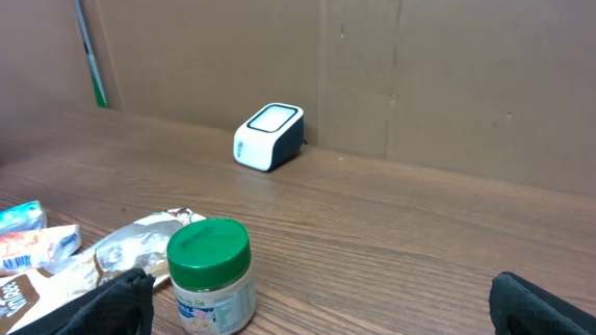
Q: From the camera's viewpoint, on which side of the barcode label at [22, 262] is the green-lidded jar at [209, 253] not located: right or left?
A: left
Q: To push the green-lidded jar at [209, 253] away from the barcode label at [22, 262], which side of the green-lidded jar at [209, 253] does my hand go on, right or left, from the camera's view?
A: left
